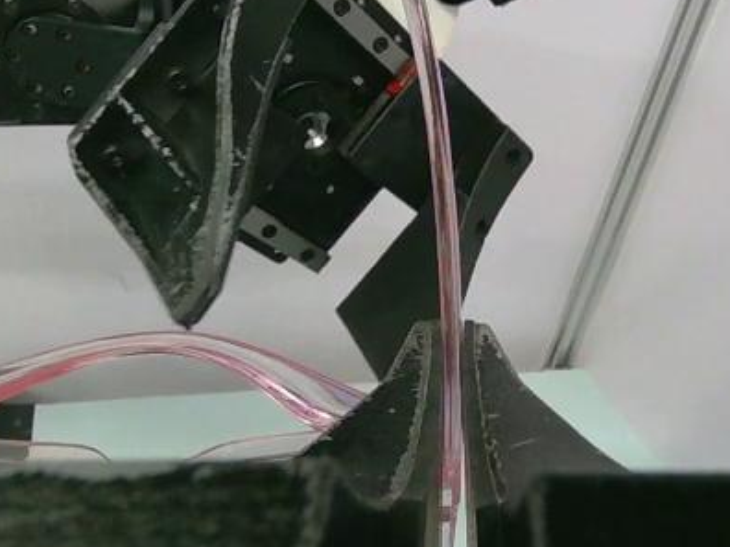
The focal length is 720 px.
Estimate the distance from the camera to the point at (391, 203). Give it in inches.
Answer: 33 in.
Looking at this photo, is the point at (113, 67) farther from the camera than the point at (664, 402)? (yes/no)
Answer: No.
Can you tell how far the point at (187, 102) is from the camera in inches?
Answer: 9 in.
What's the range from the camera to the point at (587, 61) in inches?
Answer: 32 in.
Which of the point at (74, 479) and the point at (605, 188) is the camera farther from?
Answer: The point at (605, 188).
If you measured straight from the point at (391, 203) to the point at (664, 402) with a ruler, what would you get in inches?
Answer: 16 in.
